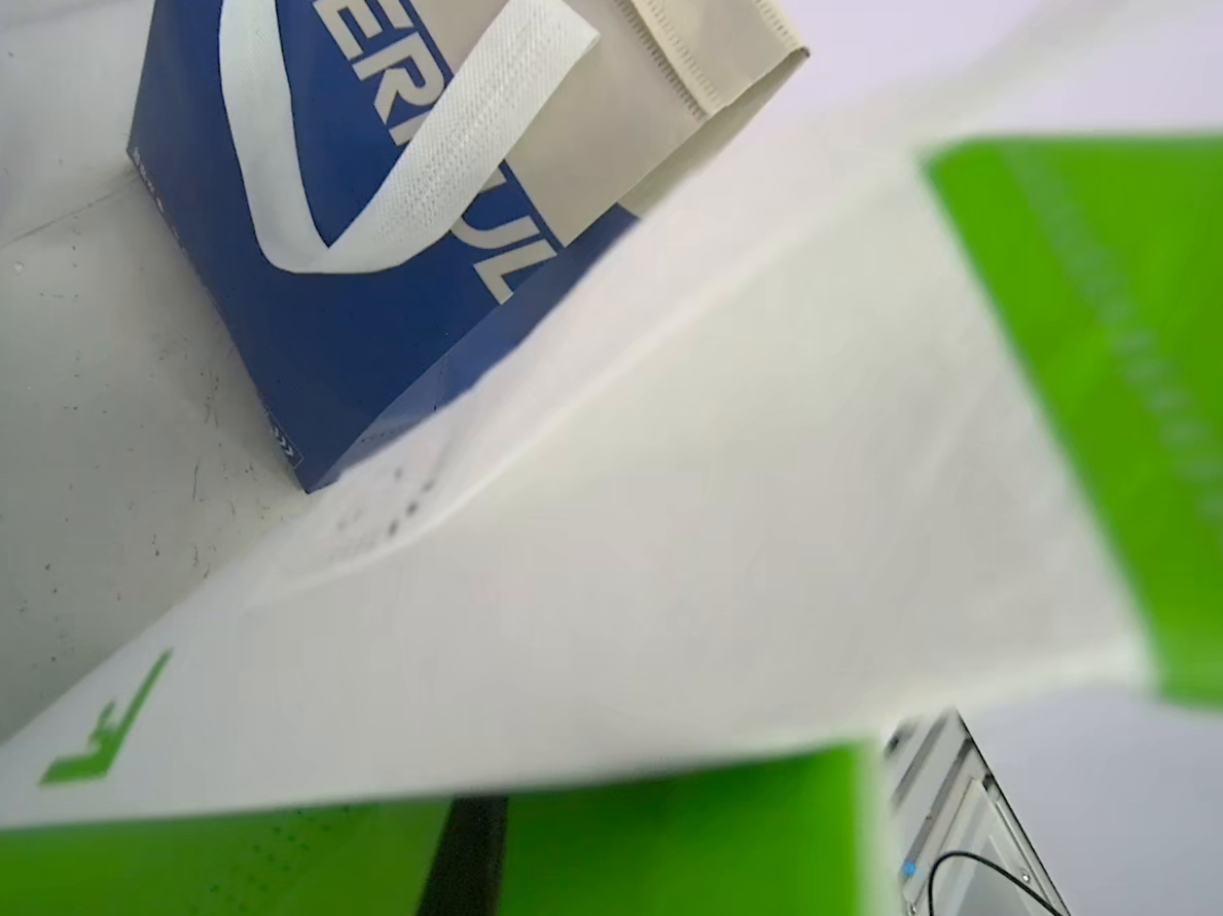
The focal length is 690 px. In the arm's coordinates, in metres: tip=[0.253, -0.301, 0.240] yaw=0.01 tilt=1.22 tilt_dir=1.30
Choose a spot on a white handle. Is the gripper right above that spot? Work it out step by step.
White handle: pixel (531, 45)
Going straight down, the gripper lands at: (134, 893)
Gap right in the picture ≈ 0.002 m
Gap up in the picture ≈ 0.181 m
Picture right, in the arm's axes = (cos(yaw), sin(yaw)) = (cos(0.01), sin(0.01)) = (1.000, 0.010)
Picture up, in the arm's axes = (-sin(yaw), cos(yaw)) = (-0.010, 1.000)
Move = gap right · picture right + gap up · picture up = 0.002 · (1.000, 0.010) + 0.181 · (-0.010, 1.000) = (0.000, 0.181) m
Target = tip + move = (0.253, -0.301) + (0.000, 0.181) = (0.253, -0.120) m
Length of the move = √(0.000² + 0.181²) = 0.181 m
Lined up (within 0.02 m)? 0.181 ≥ 0.02, so no
